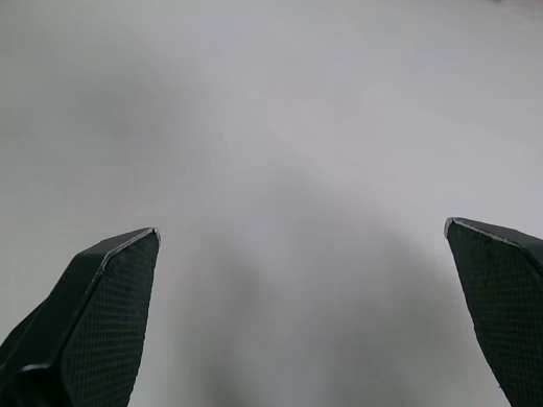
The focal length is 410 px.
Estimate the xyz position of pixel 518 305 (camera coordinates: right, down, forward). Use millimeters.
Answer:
(44, 18, 73)

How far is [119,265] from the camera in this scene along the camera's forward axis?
0.075 meters

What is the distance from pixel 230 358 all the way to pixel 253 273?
0.030m

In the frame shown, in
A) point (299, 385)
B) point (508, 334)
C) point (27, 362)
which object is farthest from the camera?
point (299, 385)

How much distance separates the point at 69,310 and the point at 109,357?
0.044 ft

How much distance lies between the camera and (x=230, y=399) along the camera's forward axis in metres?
0.113

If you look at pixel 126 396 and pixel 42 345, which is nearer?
pixel 42 345

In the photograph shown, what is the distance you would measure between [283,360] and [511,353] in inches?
2.57

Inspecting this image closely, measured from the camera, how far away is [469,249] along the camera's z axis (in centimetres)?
9.2

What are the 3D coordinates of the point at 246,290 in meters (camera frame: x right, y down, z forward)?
(-0.008, 0.029, 0.136)

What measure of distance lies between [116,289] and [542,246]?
0.249 feet

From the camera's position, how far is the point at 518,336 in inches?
2.88

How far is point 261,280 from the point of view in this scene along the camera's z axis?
0.458 feet

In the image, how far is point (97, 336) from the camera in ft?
0.213

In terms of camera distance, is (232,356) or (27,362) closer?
(27,362)

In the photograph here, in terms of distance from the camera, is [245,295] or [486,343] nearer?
[486,343]

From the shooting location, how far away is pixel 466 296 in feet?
0.307

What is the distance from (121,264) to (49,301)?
1.6 cm

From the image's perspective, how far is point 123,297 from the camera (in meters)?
0.076

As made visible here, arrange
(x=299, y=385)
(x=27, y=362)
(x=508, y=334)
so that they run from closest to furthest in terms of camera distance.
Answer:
(x=27, y=362), (x=508, y=334), (x=299, y=385)

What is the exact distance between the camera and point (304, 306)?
13.4 centimetres

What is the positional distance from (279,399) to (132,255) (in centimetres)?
6.4

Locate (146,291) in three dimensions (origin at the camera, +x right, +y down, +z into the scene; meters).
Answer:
(-0.028, 0.020, 0.091)
